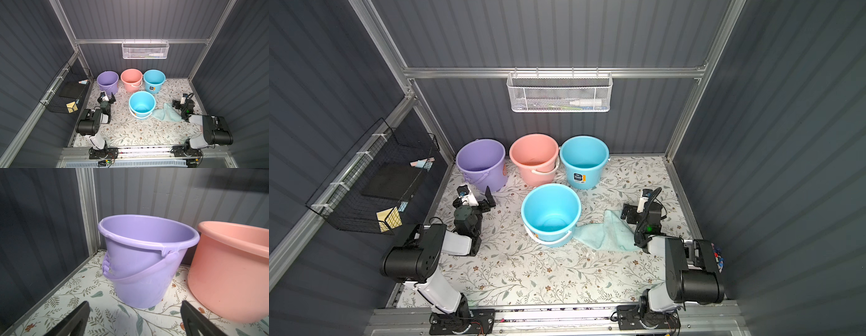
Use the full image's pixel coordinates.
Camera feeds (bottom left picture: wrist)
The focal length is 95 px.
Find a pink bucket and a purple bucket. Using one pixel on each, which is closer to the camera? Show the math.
Pink bucket: at (229, 272), depth ≈ 17.7 cm
Purple bucket: at (143, 261), depth ≈ 14.3 cm
Depths: 14.3 < 17.7
Answer: purple bucket
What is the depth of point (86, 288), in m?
0.271
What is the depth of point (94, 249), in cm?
49.2
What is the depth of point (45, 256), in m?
0.278
